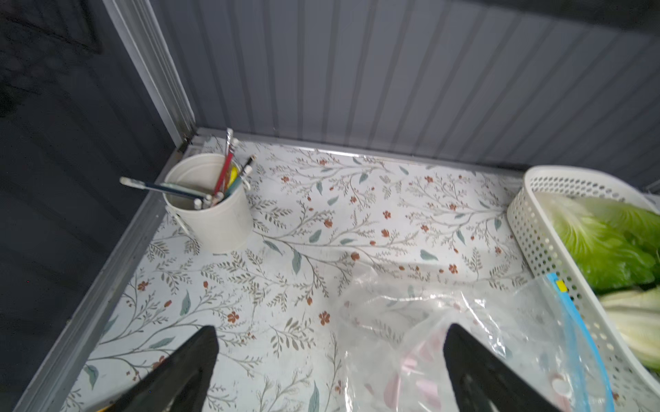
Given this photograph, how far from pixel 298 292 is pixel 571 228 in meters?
0.44

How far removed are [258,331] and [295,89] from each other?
41.3 cm

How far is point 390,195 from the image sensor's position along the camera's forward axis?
1.546 ft

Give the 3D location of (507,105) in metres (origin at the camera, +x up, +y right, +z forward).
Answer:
(0.189, 0.356, 0.463)

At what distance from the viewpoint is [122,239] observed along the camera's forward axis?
1.285 ft

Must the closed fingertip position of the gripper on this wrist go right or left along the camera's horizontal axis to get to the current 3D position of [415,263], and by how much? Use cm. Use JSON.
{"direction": "right", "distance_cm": 14.7}

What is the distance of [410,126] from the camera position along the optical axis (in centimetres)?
51.5

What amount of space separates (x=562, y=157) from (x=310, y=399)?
717 millimetres

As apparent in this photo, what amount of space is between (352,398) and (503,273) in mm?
320

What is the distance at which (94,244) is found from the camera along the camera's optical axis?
365 millimetres

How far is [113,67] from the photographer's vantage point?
36.4 centimetres

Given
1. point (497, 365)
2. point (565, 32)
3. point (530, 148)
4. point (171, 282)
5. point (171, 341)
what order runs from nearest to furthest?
point (497, 365) → point (171, 341) → point (171, 282) → point (565, 32) → point (530, 148)

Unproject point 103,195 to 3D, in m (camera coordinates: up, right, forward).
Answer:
(0.016, -0.366, 0.373)

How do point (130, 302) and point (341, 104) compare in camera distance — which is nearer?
point (130, 302)

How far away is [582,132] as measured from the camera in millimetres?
496

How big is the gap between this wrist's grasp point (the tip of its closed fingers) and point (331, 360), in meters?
0.25

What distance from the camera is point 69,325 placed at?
308 millimetres

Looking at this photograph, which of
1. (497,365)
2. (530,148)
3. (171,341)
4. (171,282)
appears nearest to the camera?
(497,365)

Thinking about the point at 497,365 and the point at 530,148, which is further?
the point at 530,148

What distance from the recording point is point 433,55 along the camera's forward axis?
406 mm

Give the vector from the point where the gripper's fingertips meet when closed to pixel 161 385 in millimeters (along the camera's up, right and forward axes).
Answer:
(3, -48, -30)

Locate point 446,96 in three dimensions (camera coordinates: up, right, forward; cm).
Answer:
(20.3, 23.2, 46.0)

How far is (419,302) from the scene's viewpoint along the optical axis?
36.1 centimetres

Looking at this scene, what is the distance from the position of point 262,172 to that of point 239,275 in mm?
199

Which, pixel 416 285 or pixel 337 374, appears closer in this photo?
pixel 337 374

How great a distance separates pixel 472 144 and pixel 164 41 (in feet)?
2.16

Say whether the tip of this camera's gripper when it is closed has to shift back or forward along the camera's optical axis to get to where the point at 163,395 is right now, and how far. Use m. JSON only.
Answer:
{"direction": "back", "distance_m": 0.030}
